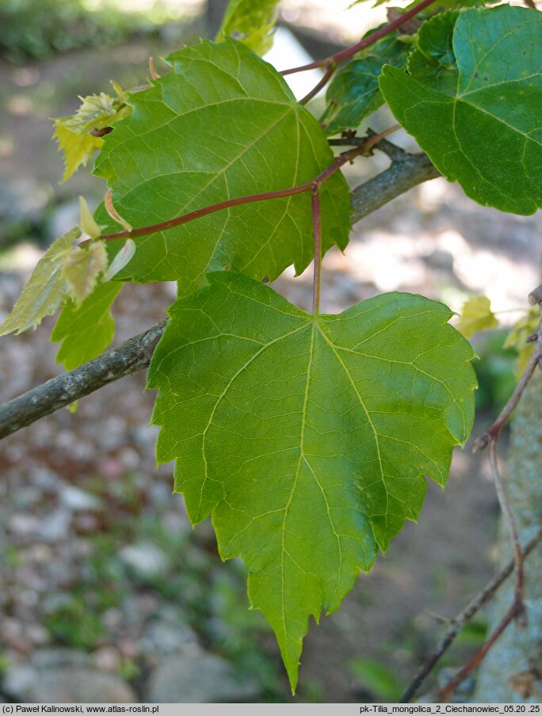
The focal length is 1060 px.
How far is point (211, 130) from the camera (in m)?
0.214
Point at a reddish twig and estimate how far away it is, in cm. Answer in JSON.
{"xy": [255, 198], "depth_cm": 20.6}
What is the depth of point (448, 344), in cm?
20.3
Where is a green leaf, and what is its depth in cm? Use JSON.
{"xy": [307, 433], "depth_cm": 20.6}
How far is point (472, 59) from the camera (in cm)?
20.8
